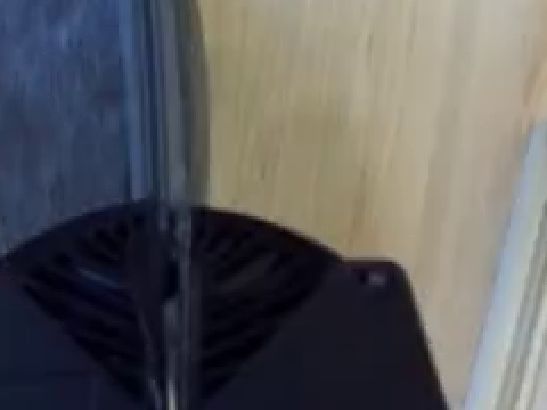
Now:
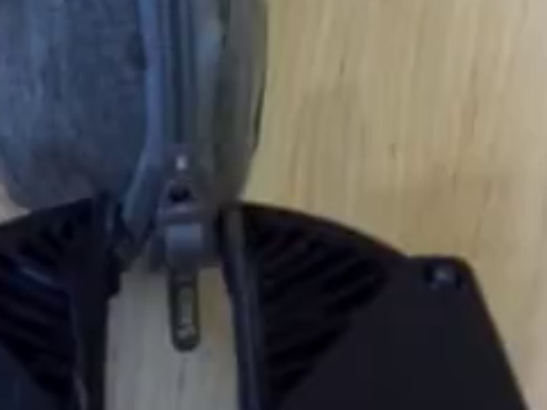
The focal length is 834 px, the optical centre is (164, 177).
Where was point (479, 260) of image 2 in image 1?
hidden
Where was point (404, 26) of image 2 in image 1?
[310, 138]
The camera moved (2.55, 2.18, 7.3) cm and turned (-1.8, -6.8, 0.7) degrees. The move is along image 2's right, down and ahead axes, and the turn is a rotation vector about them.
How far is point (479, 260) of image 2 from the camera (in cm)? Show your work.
Match in image 1: hidden, so can't triangulate
Depth by eye ≈ 28.0 cm
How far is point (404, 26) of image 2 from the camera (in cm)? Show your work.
Match in image 1: (310, 138)
Lens distortion: small
With the camera's turn undone = (310, 138) rotated by (1.8, 6.8, -0.7) degrees = (414, 108)
Disparity in y = 108 - 26 = 82 px
Pixels from centre = 108 - 177 = -69 px
Depth = (focal length * move down - pixels from centre * move ahead) / disparity = (834 * 2.18 - (-69) * 7.3) / 82 = (1818.12 - (-503.7)) / 82 = 2321.82 / 82 = 28.3 cm
